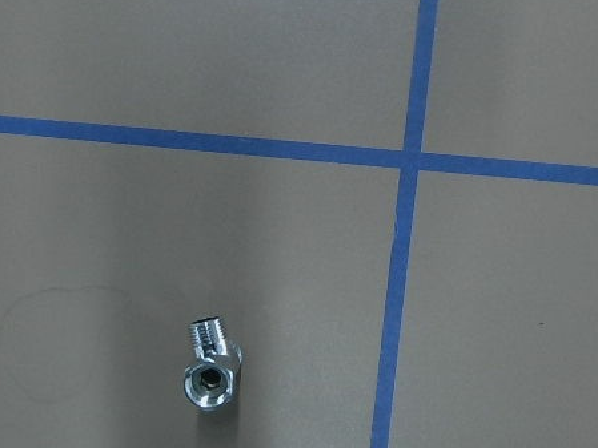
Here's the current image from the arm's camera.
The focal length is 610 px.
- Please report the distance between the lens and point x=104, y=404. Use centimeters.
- 36 cm
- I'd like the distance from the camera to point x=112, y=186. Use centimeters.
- 35 cm
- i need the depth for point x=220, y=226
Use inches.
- 14 in
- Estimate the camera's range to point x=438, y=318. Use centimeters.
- 35 cm
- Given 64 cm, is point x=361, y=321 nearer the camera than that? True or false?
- true
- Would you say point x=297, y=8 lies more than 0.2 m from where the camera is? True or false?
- true
